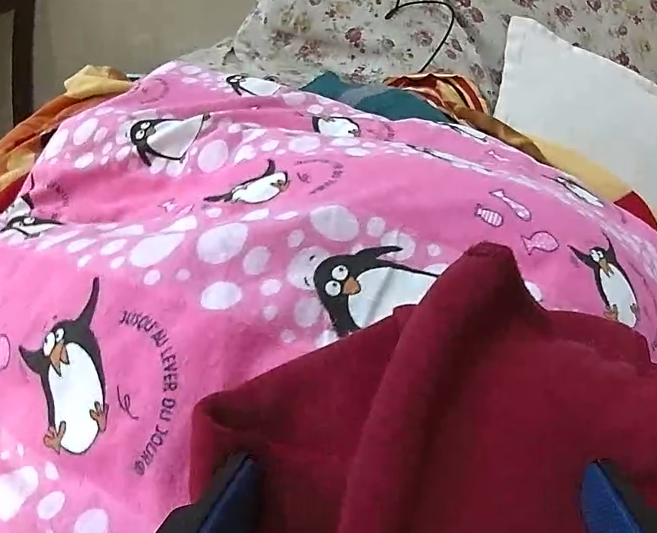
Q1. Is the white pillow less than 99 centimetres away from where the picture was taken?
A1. yes

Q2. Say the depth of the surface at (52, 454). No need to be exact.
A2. around 13 centimetres

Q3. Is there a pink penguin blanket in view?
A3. yes

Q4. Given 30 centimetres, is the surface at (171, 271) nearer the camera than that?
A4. yes

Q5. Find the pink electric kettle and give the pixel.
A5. I don't see a pink electric kettle.

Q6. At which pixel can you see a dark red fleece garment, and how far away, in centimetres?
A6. (503, 495), 9 centimetres

